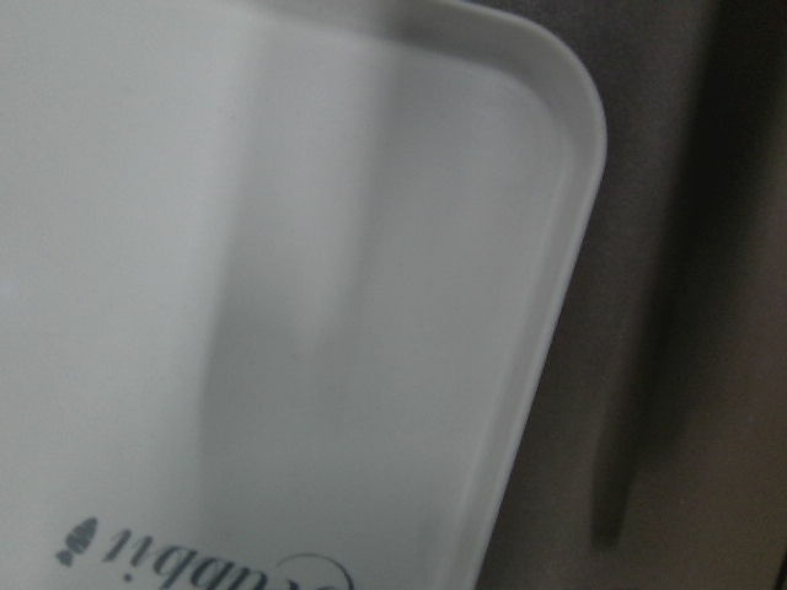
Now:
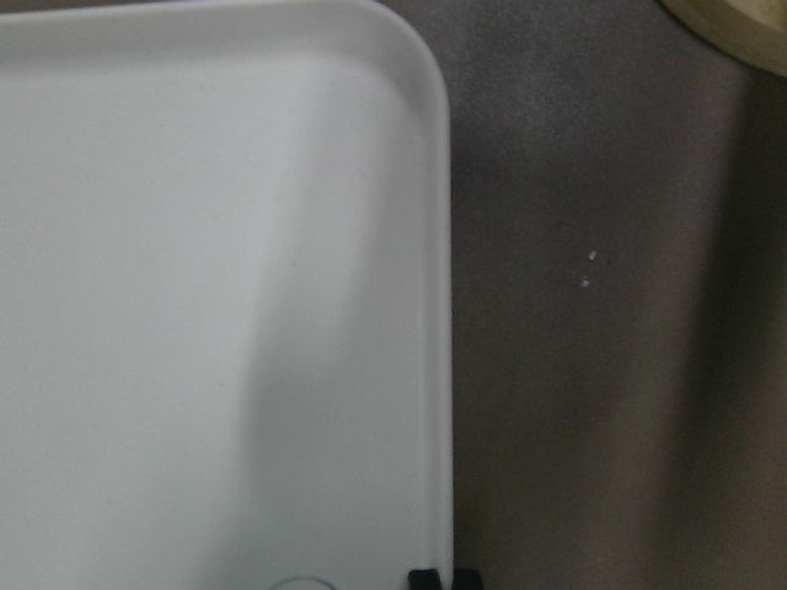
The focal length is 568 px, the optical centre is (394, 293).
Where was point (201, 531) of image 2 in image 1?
[129, 477]
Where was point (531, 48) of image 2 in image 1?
out of view
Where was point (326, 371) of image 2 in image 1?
[260, 307]
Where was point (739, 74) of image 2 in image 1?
out of view
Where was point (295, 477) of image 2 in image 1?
[229, 419]
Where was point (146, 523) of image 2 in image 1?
[71, 469]
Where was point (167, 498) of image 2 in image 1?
[93, 443]
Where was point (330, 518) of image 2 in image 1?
[266, 461]
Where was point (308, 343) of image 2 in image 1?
[239, 277]
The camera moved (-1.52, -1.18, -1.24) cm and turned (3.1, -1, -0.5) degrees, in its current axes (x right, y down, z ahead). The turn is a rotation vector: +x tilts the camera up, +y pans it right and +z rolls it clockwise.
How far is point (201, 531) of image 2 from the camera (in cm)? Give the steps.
Same point in image 1: (129, 477)
Lens distortion: small
With the camera's turn undone = (129, 477) rotated by (-3.1, 1, 0.5) degrees = (134, 508)
Disparity in x = 134 - 201 = -67 px
Pixels from centre = 134 - 394 = -260 px
Depth = (focal length * move right - pixels from centre * move ahead) / disparity = (568 * (-1.52) - (-260) * (-1.24)) / (-67) = (-863.36 - 322.4) / (-67) = -1185.76 / (-67) = 17.7 cm
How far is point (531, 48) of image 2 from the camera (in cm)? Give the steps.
Same point in image 1: out of view, so can't triangulate
Estimated depth ≈ 17.9 cm
